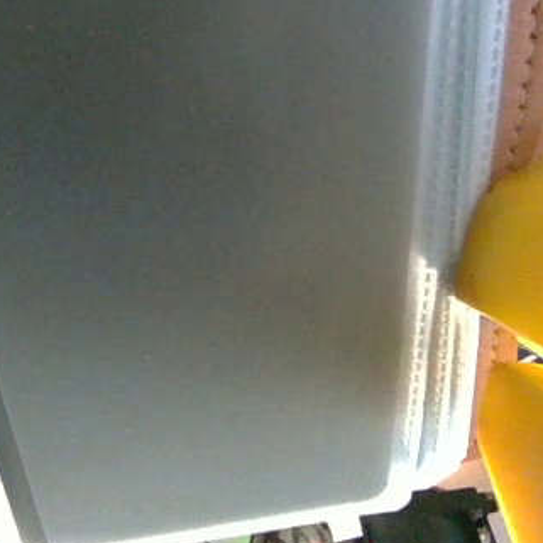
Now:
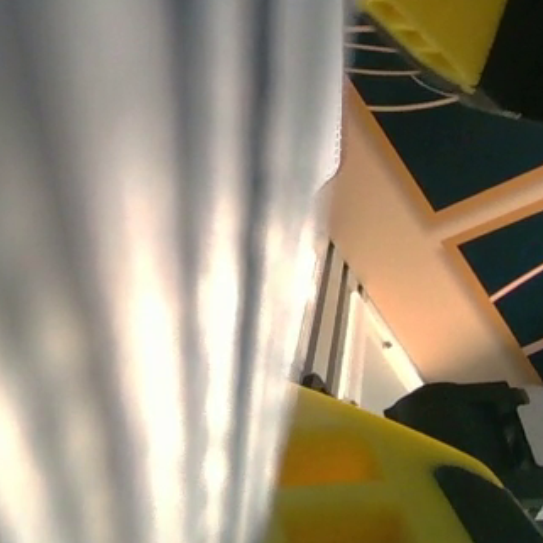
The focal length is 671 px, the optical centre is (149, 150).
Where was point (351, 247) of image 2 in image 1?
hidden
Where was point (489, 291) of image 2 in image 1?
hidden
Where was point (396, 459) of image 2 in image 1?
on the gripper
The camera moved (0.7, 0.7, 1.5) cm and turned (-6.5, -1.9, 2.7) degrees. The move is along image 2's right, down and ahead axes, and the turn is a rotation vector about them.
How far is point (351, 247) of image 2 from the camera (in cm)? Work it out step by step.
Same point in image 1: hidden, so can't triangulate
Depth ≈ 72.9 cm
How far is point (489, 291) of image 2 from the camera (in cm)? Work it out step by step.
Same point in image 1: hidden, so can't triangulate
Depth ≈ 69.6 cm
